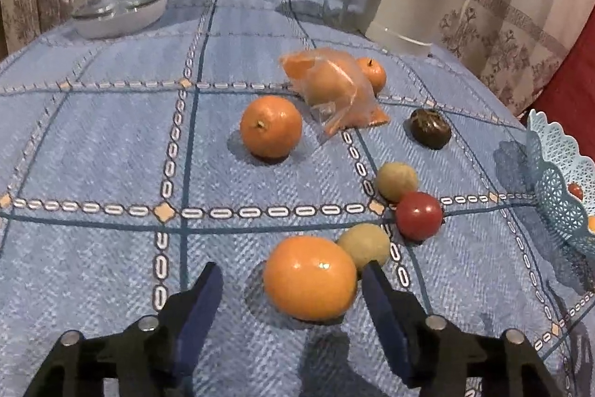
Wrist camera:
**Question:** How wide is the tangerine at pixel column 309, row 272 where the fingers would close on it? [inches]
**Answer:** 1.5 inches

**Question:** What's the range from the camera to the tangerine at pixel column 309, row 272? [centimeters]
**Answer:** 10.9 centimeters

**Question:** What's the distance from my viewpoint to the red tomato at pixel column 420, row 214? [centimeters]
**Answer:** 15.3 centimeters

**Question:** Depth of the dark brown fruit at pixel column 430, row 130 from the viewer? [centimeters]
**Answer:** 22.4 centimeters

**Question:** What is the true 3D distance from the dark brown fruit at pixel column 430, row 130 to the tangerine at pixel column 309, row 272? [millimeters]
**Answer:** 183 millimeters

